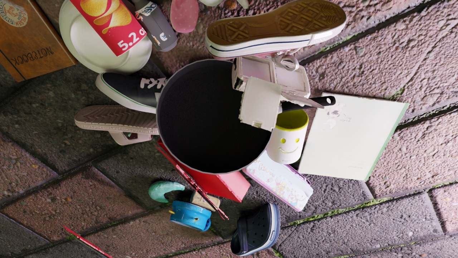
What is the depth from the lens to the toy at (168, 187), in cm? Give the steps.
Opposite edges: (150, 185), (184, 190)
True size across the line of sight ≈ 9.8 cm
Size in pixels = sqrt((184 - 150)^2 + (190 - 185)^2) = 34 px
Focal length ≈ 330 px
Depth = focal length * true size / size in pixels = 330 * 9.8 / 34 = 95.1 cm
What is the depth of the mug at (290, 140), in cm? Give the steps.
Opposite edges: (296, 109), (283, 164)
True size across the line of sight ≈ 12.3 cm
Size in pixels = sqrt((296 - 283)^2 + (164 - 109)^2) = 57 px
Depth = focal length * true size / size in pixels = 330 * 12.3 / 57 = 71.2 cm
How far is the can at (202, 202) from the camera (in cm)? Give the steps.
Opposite edges: (191, 196), (219, 206)
True size across the line of sight ≈ 8.6 cm
Size in pixels = sqrt((219 - 191)^2 + (206 - 196)^2) = 30 px
Depth = focal length * true size / size in pixels = 330 * 8.6 / 30 = 94.6 cm
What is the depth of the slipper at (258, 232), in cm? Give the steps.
Opposite edges: (276, 204), (233, 253)
True size across the line of sight ≈ 19.1 cm
Size in pixels = sqrt((276 - 233)^2 + (253 - 204)^2) = 65 px
Depth = focal length * true size / size in pixels = 330 * 19.1 / 65 = 97.0 cm
